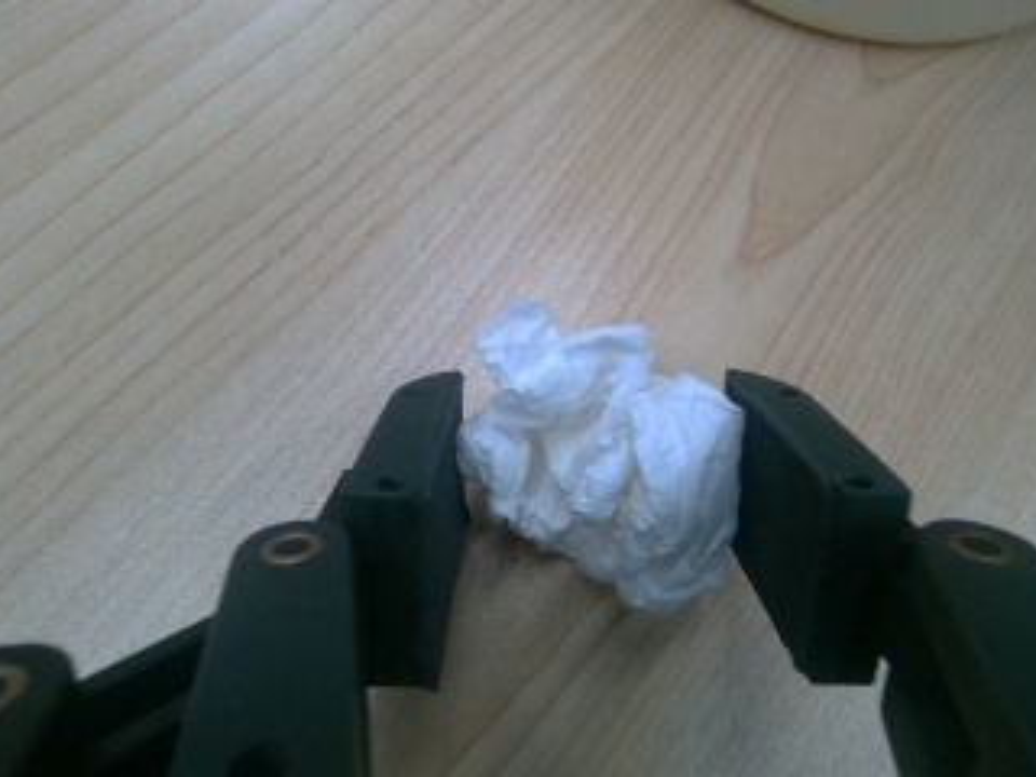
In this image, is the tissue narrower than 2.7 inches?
yes
